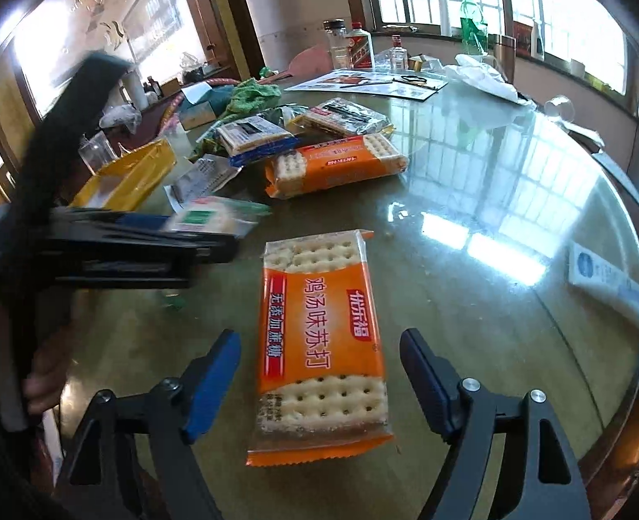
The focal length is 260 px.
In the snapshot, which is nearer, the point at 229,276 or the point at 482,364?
the point at 482,364

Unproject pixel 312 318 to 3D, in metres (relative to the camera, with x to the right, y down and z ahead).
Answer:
(-0.003, 0.028, 0.121)

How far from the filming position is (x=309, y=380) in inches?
4.01

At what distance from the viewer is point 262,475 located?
0.107 m

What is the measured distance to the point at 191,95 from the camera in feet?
1.311

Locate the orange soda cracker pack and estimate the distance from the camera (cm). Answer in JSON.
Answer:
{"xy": [321, 334], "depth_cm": 11.5}

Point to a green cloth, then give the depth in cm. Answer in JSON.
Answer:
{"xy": [255, 97], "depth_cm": 42.1}

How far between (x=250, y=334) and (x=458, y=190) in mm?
224

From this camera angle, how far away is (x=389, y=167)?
198mm

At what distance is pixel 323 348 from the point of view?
11.1cm

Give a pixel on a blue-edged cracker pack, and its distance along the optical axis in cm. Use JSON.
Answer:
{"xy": [255, 138], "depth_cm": 21.3}

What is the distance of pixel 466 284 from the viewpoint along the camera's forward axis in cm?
16.0

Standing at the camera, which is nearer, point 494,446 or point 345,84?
point 494,446

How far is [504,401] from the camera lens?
61mm

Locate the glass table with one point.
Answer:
(488, 263)

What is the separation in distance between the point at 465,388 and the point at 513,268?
0.464 ft

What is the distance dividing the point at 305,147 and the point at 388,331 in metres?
0.173

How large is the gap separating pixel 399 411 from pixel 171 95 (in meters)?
1.637

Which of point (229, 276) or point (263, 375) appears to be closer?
point (263, 375)

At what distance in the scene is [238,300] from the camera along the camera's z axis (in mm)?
187

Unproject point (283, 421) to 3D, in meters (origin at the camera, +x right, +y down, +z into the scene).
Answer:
(-0.015, 0.067, 0.091)
